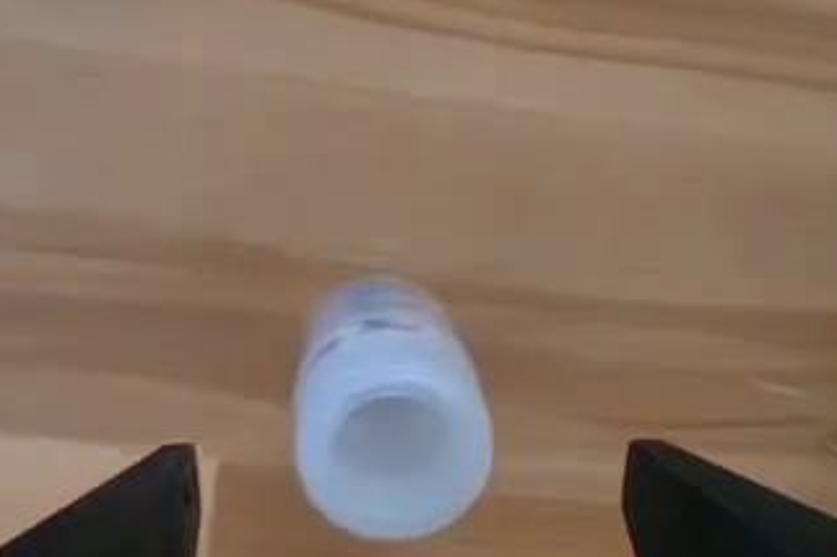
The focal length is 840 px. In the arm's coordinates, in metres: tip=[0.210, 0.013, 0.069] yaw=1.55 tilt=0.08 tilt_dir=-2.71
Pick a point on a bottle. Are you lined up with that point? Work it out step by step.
Bottle: pixel (393, 438)
Going straight down, the gripper lands at: (417, 412)
Error right in the picture ~ -0.003 m
Error up in the picture ~ -0.004 m
Picture right, in the arm's axes = (cos(yaw), sin(yaw)) = (cos(1.55), sin(1.55)) = (0.021, 1.000)
Picture up, in the arm's axes = (-sin(yaw), cos(yaw)) = (-1.000, 0.021)
Move = error right * picture right + error up * picture up = -0.003 * (0.021, 1.000) + (-0.004) * (-1.000, 0.021) = (0.004, -0.003) m
Goal = tip + move = (0.210, 0.013) + (0.004, -0.003) = (0.214, 0.010) m
Length of the move = sqrt(0.004**2 + (-0.003)**2) = 0.005 m
Lined up (within 0.02 m)? 0.005 < 0.02, so yes
